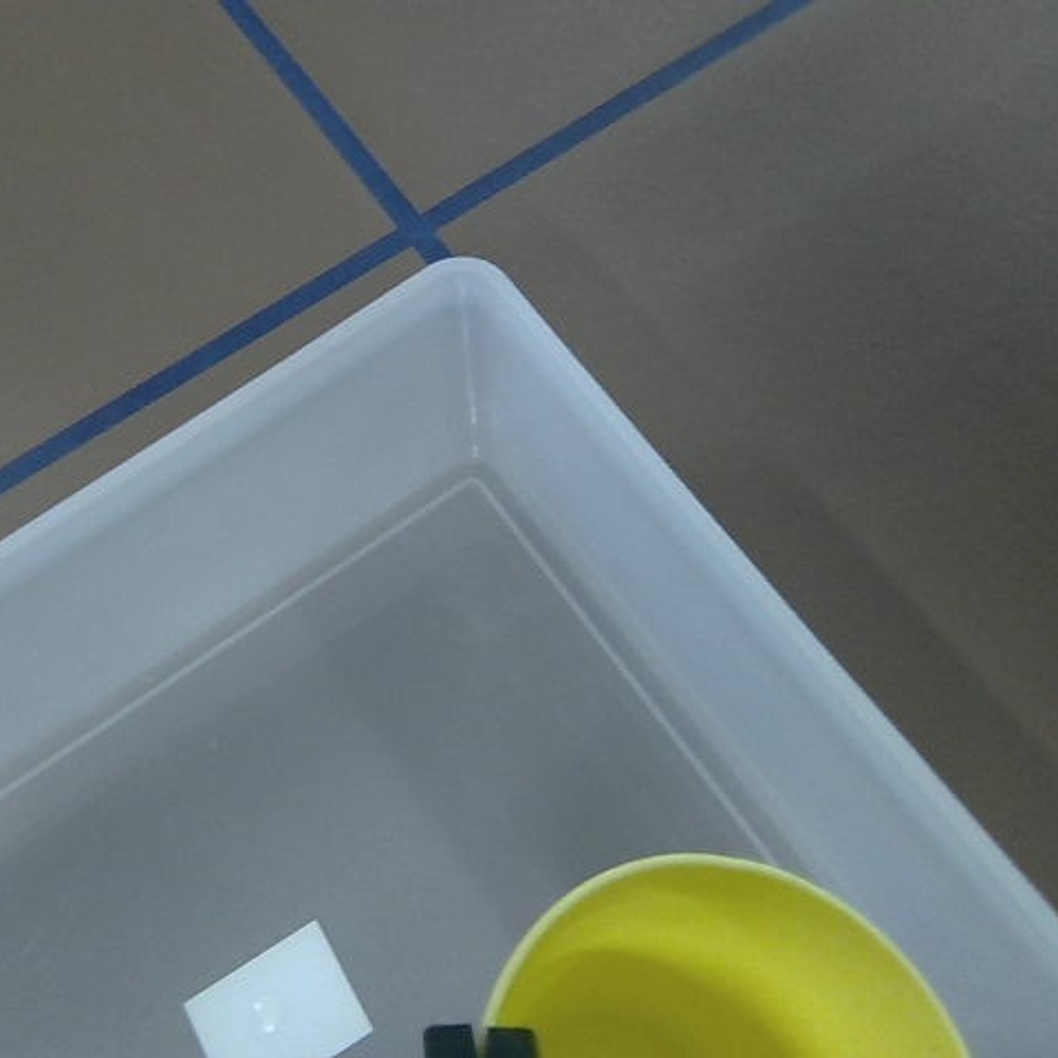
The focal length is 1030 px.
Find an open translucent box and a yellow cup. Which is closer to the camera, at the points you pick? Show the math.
Open translucent box: at (629, 505), depth: about 26.4 cm
Yellow cup: at (717, 968), depth: about 21.5 cm
Depths: 21.5 < 26.4
Closer: yellow cup
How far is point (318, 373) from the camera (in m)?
0.262
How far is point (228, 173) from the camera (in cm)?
40.8
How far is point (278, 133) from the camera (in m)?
0.412
